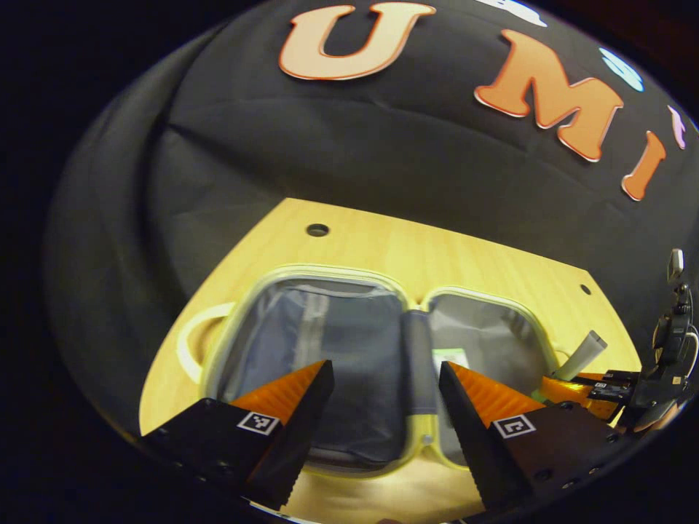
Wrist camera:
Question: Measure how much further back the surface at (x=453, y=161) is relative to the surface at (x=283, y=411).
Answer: 37.0 centimeters more distance.

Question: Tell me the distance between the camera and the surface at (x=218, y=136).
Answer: About 47.2 centimeters.

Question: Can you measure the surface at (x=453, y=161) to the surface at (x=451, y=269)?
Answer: 30.1 centimeters

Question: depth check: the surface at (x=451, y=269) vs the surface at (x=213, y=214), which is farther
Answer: The surface at (x=213, y=214), by depth.

